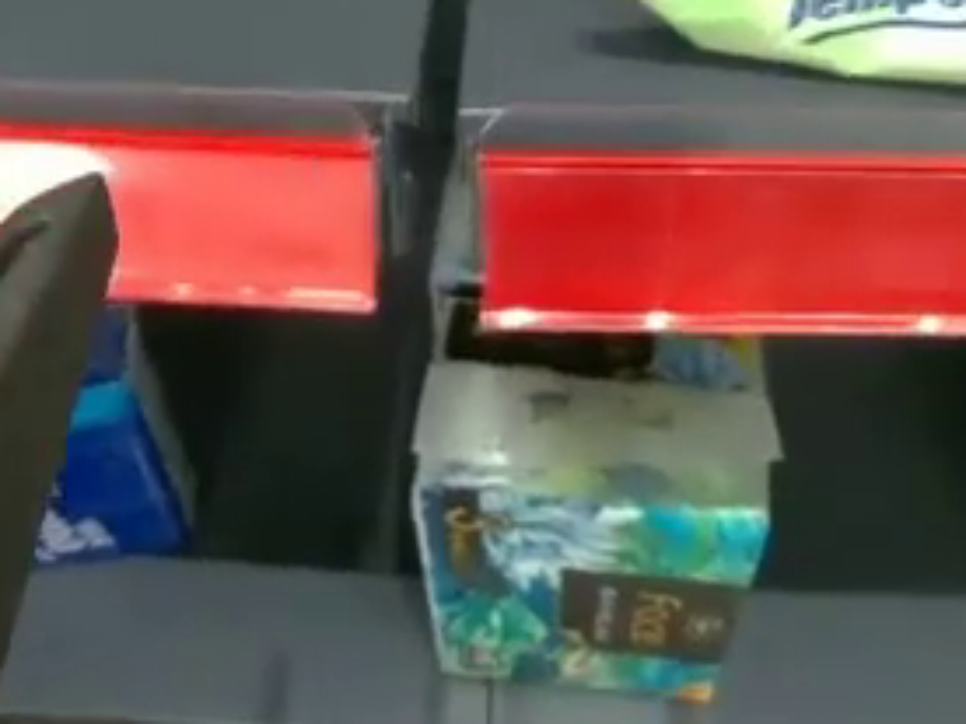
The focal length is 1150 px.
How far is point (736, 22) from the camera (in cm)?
23.6
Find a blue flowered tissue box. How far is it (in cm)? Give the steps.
Position in the image: (593, 477)
Opposite edges: (419, 525), (765, 535)
Span in the image = sqrt((765 - 419)^2 + (535 - 525)^2) = 346 px
Real span: about 13.4 cm
Depth = focal length * real span / span in the image = 1150 * 13.4 / 346 = 44.5 cm
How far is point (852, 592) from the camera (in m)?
0.61
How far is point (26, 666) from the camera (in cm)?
60.2
